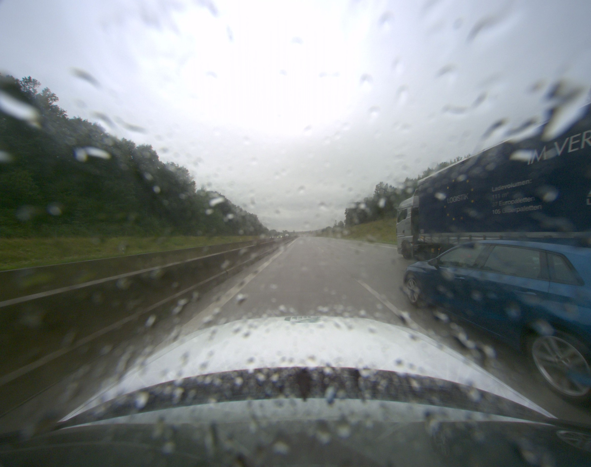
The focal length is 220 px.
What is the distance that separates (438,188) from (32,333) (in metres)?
11.7

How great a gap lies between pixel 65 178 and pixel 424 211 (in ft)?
199

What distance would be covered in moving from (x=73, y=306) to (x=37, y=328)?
0.43 metres

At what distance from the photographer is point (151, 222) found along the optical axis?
5599 cm

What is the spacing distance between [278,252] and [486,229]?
45.9ft

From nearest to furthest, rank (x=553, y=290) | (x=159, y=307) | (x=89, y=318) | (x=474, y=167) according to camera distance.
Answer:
(x=553, y=290), (x=89, y=318), (x=159, y=307), (x=474, y=167)

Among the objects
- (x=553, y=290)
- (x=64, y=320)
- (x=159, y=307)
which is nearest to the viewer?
(x=553, y=290)

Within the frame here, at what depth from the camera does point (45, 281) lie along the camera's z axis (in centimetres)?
488

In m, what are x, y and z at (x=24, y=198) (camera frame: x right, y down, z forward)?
(-39.47, -4.78, 31.77)

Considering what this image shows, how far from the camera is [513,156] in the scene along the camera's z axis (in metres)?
6.14

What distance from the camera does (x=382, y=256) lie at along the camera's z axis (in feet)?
44.8

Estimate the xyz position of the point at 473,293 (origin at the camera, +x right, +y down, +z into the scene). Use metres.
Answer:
(2.28, 0.79, 2.91)

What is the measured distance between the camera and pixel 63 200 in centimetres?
3890

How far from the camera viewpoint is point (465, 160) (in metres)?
7.83

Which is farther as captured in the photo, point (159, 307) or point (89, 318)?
point (159, 307)

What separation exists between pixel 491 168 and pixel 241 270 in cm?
932

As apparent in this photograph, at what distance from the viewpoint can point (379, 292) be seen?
5.59m

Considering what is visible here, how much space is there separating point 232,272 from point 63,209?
48146 millimetres

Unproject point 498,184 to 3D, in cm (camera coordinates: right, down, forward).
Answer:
(594, -142, 659)

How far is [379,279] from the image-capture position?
23.6 ft

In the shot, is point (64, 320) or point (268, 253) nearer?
point (64, 320)

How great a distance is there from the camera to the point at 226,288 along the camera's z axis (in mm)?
6257

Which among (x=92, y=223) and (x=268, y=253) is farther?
(x=92, y=223)
